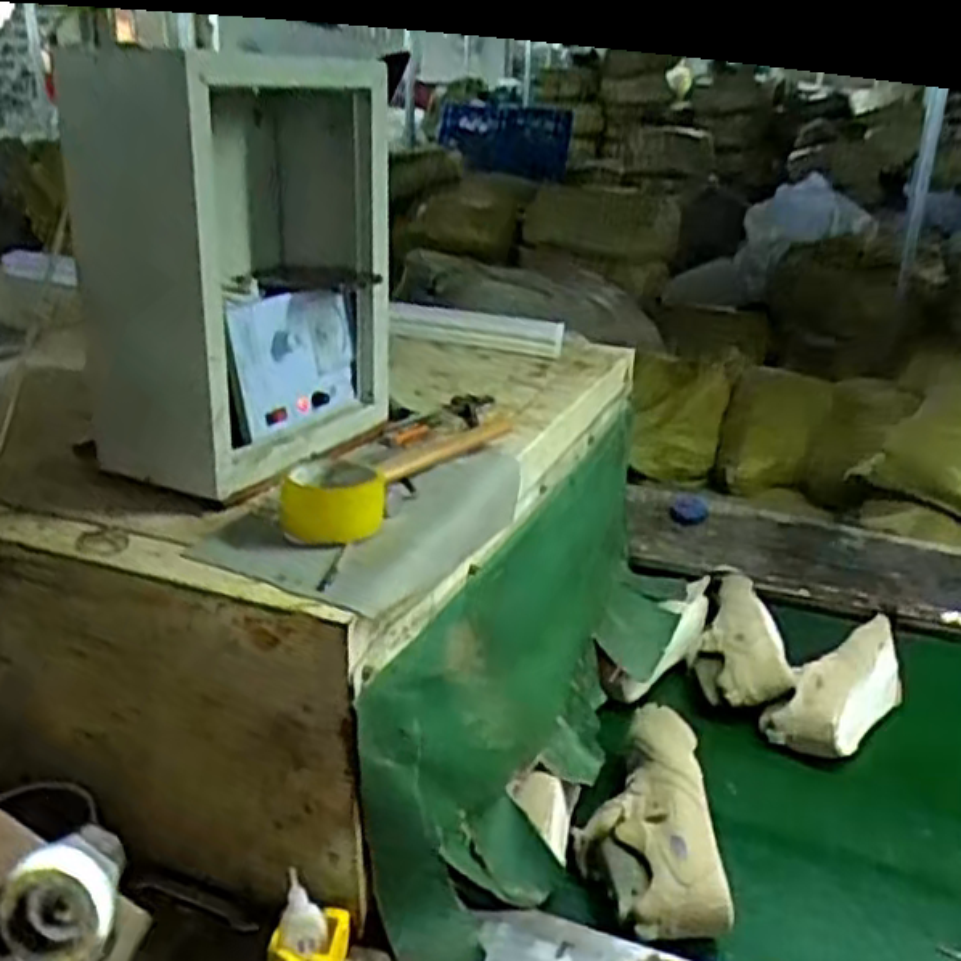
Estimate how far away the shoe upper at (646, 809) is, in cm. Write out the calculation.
Opposite edges: (645, 703), (698, 939)
Physical span: about 26.1 cm
Span in the image = sqrt((698 - 645)^2 + (939 - 703)^2) = 242 px
Focal length: about 980 px
Depth = focal length * physical span / span in the image = 980 * 26.1 / 242 = 105.7 cm
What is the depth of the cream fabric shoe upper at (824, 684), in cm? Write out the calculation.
Opposite edges: (887, 617), (771, 744)
Physical span: about 22.8 cm
Span in the image = sqrt((887 - 771)^2 + (744 - 617)^2) = 172 px
Depth = focal length * physical span / span in the image = 980 * 22.8 / 172 = 129.9 cm
